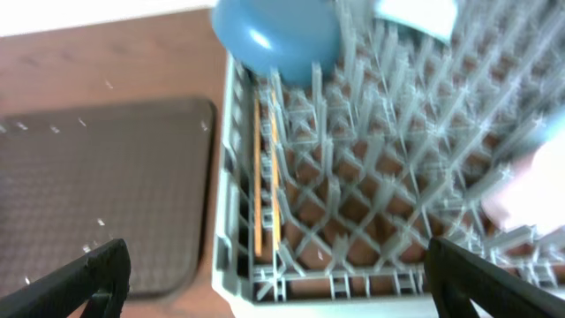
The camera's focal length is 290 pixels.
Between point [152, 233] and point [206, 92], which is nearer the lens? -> point [152, 233]
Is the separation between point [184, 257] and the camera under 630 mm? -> yes
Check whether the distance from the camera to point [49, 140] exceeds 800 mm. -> no
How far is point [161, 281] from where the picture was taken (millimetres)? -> 335 mm
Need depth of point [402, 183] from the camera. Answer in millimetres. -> 353 mm
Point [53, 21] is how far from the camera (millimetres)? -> 624 mm
